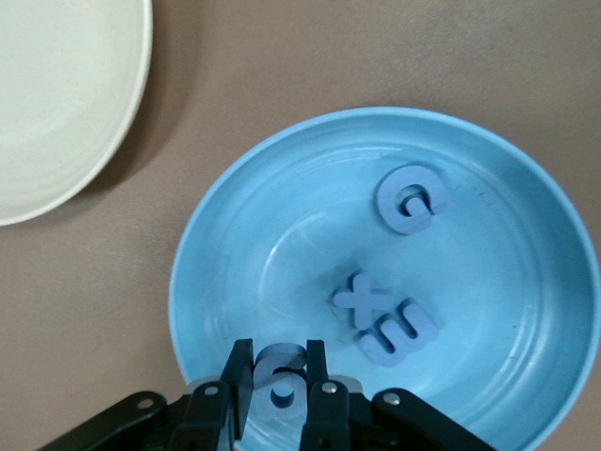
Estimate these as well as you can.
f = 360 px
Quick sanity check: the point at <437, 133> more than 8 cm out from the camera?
yes
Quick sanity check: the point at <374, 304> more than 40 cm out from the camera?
no
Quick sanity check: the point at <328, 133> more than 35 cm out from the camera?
no
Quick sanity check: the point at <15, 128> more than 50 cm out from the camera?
no
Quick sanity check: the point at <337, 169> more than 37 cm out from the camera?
no
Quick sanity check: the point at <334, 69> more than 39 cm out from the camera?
no
